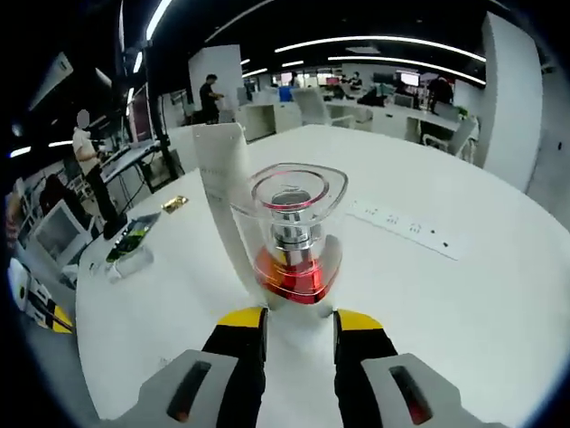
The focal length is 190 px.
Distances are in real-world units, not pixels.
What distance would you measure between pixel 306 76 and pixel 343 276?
566.1cm

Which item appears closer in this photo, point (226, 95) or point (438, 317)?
point (438, 317)

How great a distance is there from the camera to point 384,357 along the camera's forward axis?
0.05 meters

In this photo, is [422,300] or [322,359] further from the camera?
[422,300]

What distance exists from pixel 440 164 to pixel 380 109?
1.60 metres

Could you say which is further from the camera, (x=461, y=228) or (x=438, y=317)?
(x=461, y=228)

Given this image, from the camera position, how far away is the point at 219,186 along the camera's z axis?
103 millimetres

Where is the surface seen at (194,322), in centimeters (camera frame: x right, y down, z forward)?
(-11.1, 12.8, 18.4)

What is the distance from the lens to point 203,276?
0.24 metres

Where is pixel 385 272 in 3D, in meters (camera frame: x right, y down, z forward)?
(0.126, 0.073, 0.209)

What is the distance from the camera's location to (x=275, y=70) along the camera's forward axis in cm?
436.1

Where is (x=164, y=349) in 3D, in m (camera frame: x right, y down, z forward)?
(-0.149, 0.158, 0.151)

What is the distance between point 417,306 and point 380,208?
190mm

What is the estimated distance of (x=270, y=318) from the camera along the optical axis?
184 millimetres

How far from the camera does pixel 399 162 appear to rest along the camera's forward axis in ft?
1.54

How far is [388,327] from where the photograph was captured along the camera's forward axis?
15.3 cm

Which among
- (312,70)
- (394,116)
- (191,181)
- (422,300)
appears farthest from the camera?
(312,70)

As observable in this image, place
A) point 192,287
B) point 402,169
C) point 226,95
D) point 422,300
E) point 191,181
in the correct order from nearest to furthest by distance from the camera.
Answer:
point 422,300 → point 192,287 → point 402,169 → point 191,181 → point 226,95

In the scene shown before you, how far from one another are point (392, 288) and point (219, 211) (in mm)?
204

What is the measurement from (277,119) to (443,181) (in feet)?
8.63

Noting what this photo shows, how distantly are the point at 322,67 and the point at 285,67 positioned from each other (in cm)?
104.9

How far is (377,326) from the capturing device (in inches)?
2.97

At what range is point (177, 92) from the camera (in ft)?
12.08
